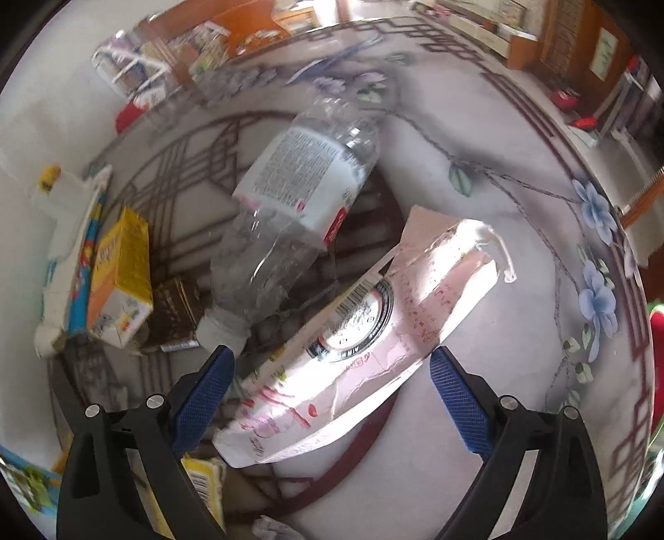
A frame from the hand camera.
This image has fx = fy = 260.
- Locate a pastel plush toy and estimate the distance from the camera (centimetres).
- I can't find the pastel plush toy in this picture.
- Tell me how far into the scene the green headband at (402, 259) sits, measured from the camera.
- I'd need a view that shows the green headband, and this one doesn't.
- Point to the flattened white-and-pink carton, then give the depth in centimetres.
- (374, 332), 10.5 cm
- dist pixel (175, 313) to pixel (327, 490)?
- 15.8 cm
